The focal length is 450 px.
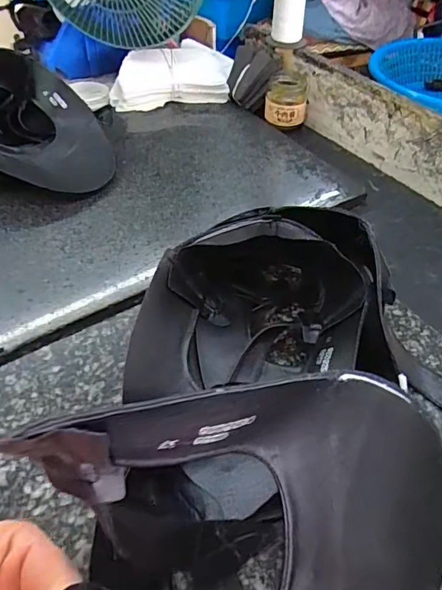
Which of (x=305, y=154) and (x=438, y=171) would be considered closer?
(x=438, y=171)

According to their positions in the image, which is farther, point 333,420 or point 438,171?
point 438,171

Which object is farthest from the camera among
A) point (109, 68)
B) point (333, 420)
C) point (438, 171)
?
point (109, 68)

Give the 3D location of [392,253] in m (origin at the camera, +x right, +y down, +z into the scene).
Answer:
(0.183, -0.044, 0.475)

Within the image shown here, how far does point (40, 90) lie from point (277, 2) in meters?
0.343

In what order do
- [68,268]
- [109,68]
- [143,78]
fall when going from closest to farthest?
[68,268], [143,78], [109,68]

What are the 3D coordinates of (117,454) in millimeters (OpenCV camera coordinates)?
(-35, 53, 161)

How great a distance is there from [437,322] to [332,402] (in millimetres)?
284

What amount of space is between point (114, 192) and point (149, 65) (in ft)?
0.894

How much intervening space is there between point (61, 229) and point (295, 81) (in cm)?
41.0

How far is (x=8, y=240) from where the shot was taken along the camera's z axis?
474 mm

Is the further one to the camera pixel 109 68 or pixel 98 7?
pixel 109 68

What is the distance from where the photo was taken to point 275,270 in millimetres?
442

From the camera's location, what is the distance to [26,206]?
511 millimetres

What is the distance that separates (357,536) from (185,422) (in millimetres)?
105

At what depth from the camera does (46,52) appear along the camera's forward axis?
799mm

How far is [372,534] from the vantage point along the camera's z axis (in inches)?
8.02

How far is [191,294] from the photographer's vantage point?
0.353 metres

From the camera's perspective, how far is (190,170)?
56.4cm

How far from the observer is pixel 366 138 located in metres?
0.605

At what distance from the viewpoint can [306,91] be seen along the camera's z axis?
2.104ft

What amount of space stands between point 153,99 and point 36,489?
22.13 inches

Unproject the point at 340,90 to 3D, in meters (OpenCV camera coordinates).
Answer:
(0.167, -0.285, 0.603)
